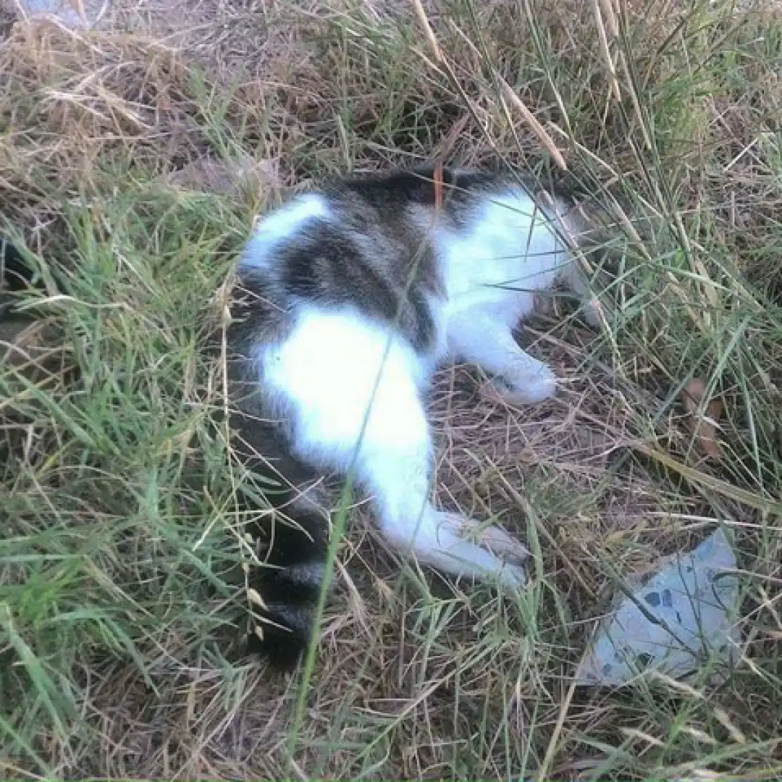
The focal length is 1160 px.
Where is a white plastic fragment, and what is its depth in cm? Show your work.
Location: (670, 618)
Edges: (578, 683), (736, 565)
Size in the image = sqrt((736 - 578)^2 + (683 - 565)^2) = 197 px
Physical size ≈ 13.1 cm
Distance = focal length * physical size / size in the image = 1160 * 13.1 / 197 = 77.1 cm
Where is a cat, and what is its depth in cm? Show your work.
Location: (381, 360)
Edges: (264, 657), (460, 173)
Size in the image = sqrt((460 - 264)^2 + (657 - 173)^2) = 522 px
Physical size ≈ 37.2 cm
Distance = focal length * physical size / size in the image = 1160 * 37.2 / 522 = 82.7 cm
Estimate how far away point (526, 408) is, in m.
0.903
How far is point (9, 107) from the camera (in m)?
0.922
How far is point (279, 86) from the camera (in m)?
0.987
